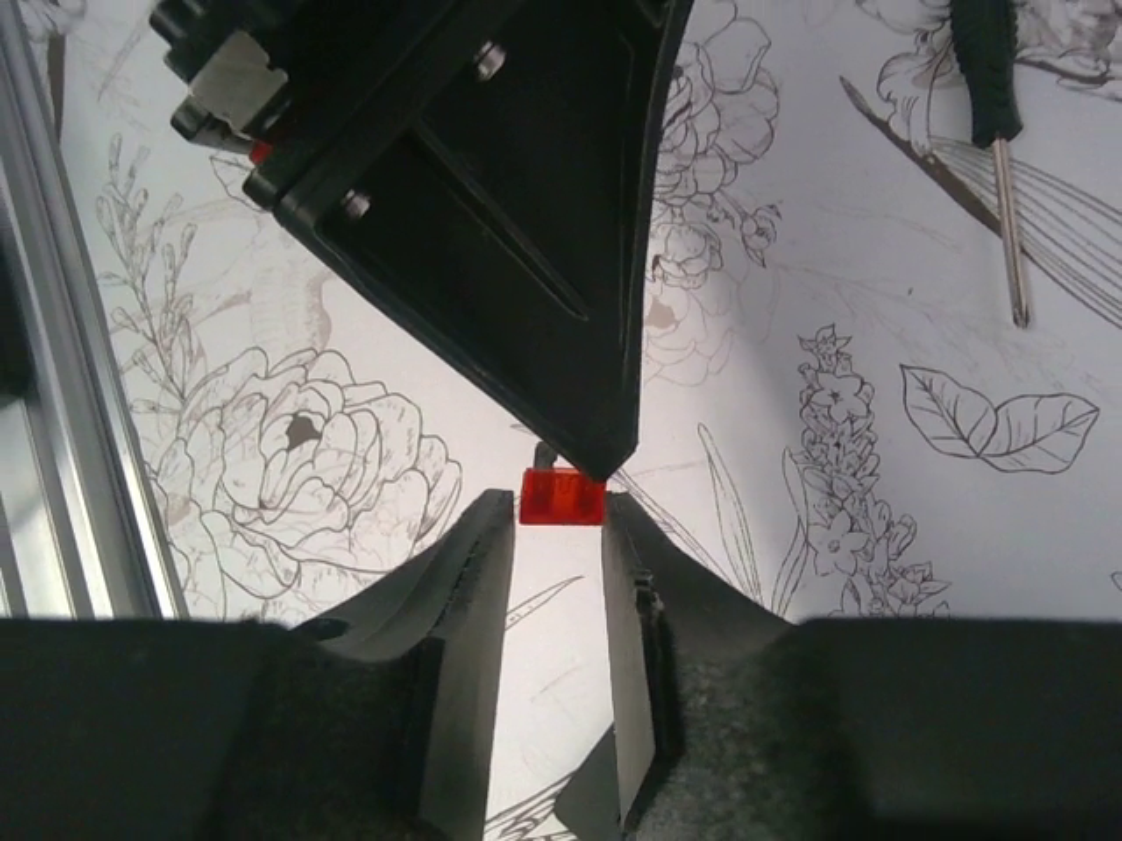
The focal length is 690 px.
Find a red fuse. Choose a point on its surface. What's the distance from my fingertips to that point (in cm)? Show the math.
Where the fingertips would meet: pixel (540, 507), depth ~ 14.9 cm
Red fuse: pixel (558, 494), depth ~ 14.9 cm
Forward = object depth - fingertip depth = 14.9 - 14.9 = 0.0 cm
Right of the fingertips ~ 0.4 cm
Down from the fingertips ~ -0.3 cm
Distance = sqrt(forward**2 + right**2 + down**2) = sqrt(0.0**2 + 0.4**2 + (-0.3)**2) = 0.5 cm
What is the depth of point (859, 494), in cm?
24.7
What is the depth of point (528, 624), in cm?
25.9
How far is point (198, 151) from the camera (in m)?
0.317
